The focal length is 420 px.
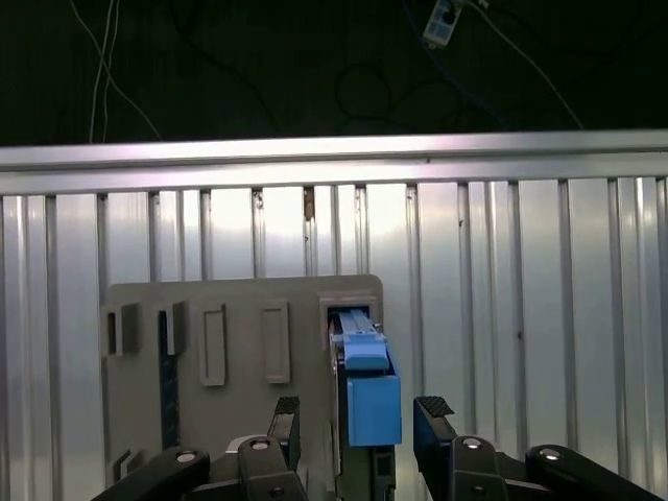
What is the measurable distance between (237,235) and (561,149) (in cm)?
26.1

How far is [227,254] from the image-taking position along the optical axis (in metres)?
0.32

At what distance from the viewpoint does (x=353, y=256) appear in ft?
1.05

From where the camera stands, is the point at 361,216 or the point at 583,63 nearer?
the point at 361,216

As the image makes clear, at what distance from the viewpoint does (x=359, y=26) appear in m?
1.14

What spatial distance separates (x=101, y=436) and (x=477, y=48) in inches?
48.78

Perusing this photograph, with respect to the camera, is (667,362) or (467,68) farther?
(467,68)

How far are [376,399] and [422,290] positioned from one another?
0.17 meters

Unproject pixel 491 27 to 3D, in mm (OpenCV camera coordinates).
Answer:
(445, -635, 1145)

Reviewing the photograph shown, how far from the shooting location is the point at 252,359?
1.013 feet

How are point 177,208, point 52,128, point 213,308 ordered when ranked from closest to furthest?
point 213,308 < point 177,208 < point 52,128

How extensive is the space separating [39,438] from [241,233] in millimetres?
221

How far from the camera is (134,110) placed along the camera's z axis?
1.14 metres

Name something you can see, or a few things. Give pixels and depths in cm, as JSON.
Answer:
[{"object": "grey fixture tray", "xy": [241, 303], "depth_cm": 31.0}, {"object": "upright disk", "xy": [362, 354], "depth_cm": 15.7}]

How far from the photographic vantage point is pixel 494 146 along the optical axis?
0.32 metres

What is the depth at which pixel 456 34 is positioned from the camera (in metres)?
1.14

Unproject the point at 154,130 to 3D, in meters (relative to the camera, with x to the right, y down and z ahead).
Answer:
(-0.485, -0.341, 1.133)

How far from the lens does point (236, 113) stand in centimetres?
113.2
